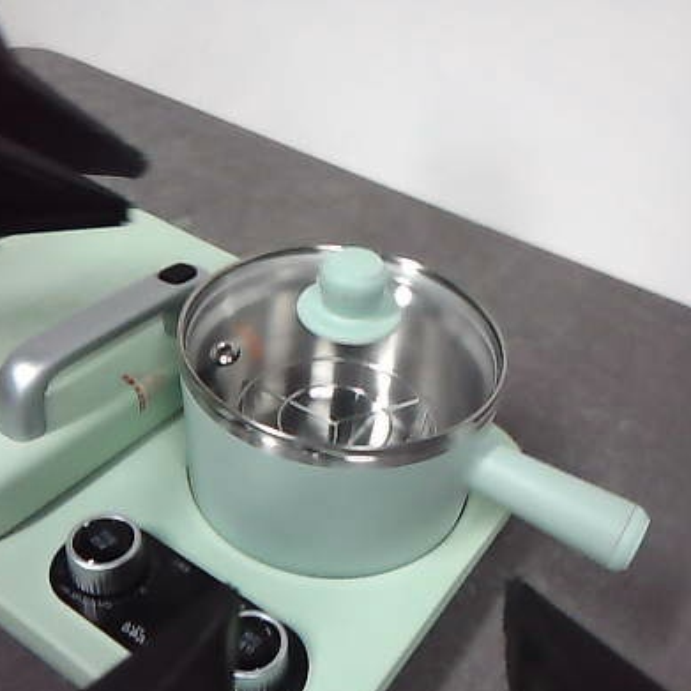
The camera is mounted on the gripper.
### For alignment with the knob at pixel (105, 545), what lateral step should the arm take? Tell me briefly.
Just about 119 mm to the left.

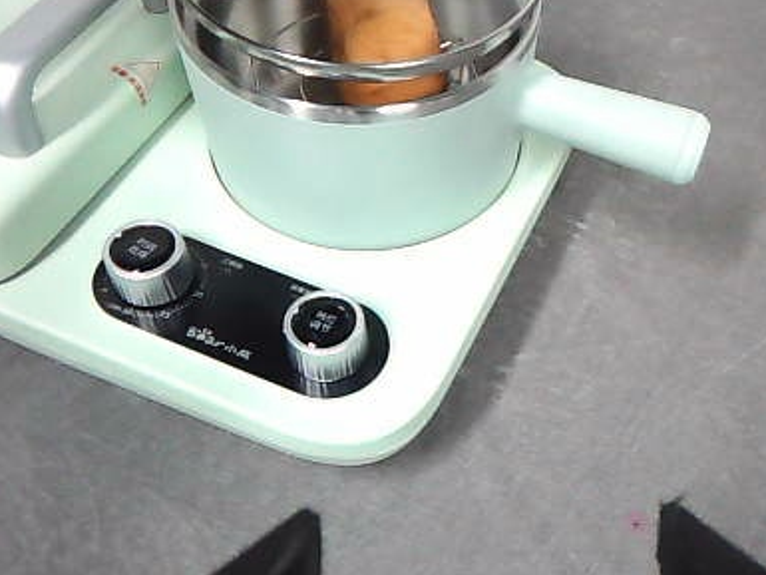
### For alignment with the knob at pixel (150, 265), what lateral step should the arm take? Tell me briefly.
Just about 139 mm to the left.

